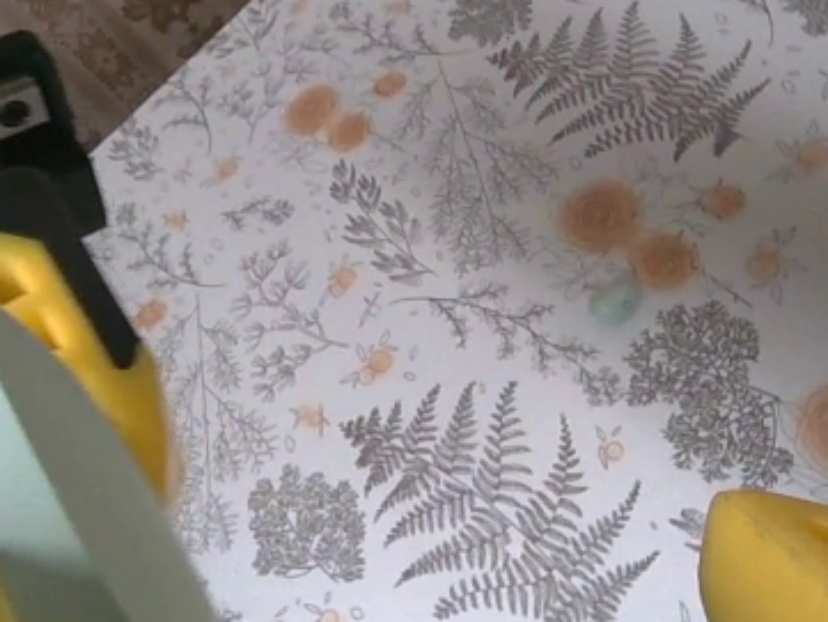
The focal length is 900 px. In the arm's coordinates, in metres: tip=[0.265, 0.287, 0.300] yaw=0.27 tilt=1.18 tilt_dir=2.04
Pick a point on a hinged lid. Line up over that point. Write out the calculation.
Hinged lid: at (51, 545)
Where the gripper would land: below the picture
Error right in the picture ≈ -0.019 m
Error up in the picture ≈ -0.005 m (measured parallel to the ground, though from here the point appears above the landing spot)
Picture right, in the arm's axes = (cos(yaw), sin(yaw)) = (cos(0.27), sin(0.27)) = (0.964, 0.267)
Picture up, in the arm's axes = (-sin(yaw), cos(yaw)) = (-0.267, 0.964)
Move = error right × picture right + error up × picture up = -0.019 × (0.964, 0.267) + (-0.005) × (-0.267, 0.964) = (-0.017, -0.010) m
New position = tip + move = (0.265, 0.287) + (-0.017, -0.010) = (0.248, 0.277) m
Distance to move = √((-0.017)² + (-0.010)²) = 0.01972 m
Already lined up (within 0.02 m)? 0.01972 < 0.02, so yes
